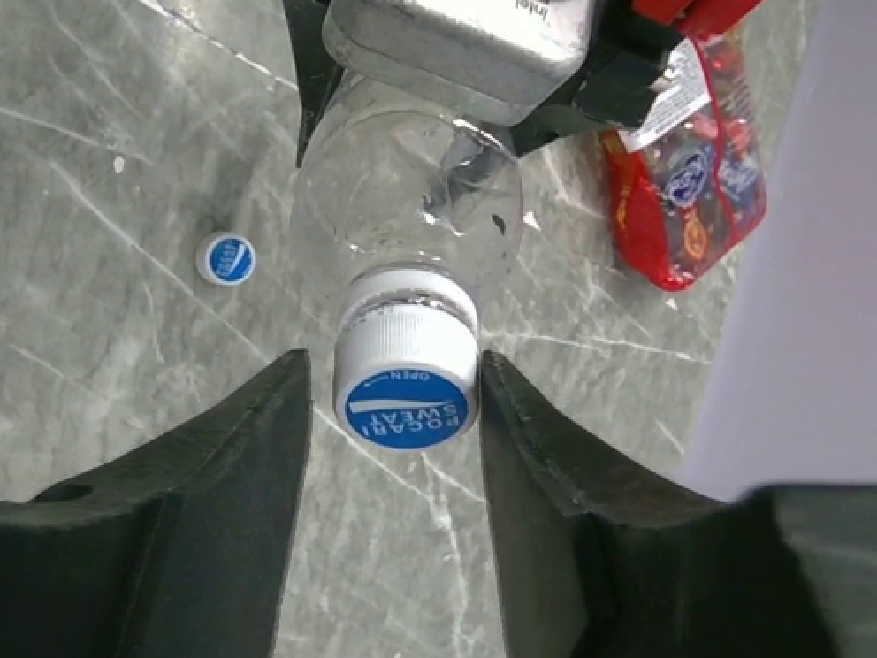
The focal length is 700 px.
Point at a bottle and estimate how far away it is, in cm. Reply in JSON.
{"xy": [405, 225], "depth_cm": 15.6}
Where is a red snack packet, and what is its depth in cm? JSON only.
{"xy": [683, 172], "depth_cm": 53.5}
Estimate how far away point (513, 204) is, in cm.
17.3
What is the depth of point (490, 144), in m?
0.171
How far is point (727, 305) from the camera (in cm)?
69.2
